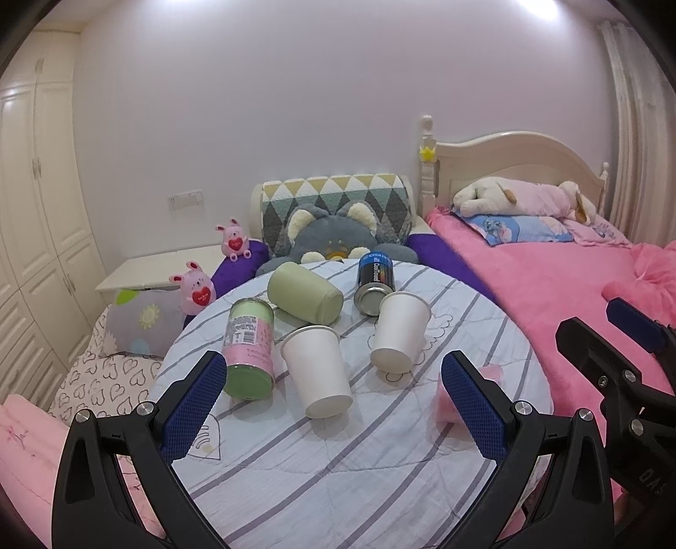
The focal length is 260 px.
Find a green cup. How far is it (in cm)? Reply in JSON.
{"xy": [304, 297], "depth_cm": 37.4}
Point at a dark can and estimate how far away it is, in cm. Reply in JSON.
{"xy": [374, 283], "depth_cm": 37.5}
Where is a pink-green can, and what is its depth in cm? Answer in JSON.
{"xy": [249, 346], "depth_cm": 27.3}
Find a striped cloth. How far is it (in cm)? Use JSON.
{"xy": [338, 464], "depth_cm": 20.4}
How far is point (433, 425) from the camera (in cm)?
22.9
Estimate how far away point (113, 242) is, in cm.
132.6
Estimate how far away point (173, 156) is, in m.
1.098
